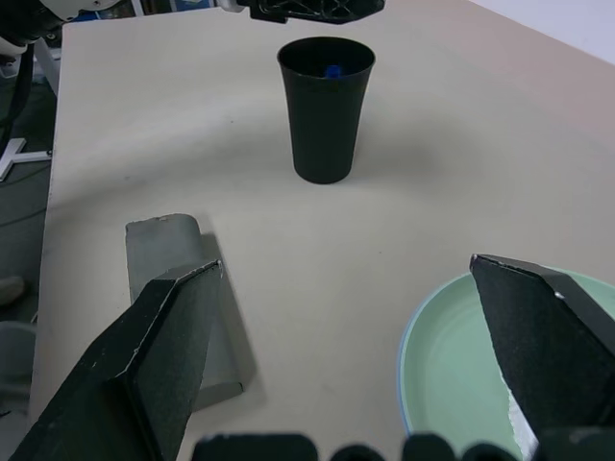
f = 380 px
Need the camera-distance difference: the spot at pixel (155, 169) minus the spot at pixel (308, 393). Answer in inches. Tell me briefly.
6.5 inches, approximately.

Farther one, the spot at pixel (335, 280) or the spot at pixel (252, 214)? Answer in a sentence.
The spot at pixel (252, 214) is deeper.

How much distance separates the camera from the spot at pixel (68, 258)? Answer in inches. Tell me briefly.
Approximately 12.9 inches.

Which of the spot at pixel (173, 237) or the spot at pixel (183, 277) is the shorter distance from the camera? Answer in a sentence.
The spot at pixel (183, 277) is nearer the lens.

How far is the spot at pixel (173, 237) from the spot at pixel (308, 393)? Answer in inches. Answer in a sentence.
I'd say 6.3 inches.

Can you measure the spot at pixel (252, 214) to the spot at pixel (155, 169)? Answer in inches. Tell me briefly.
Straight line: 5.2 inches.

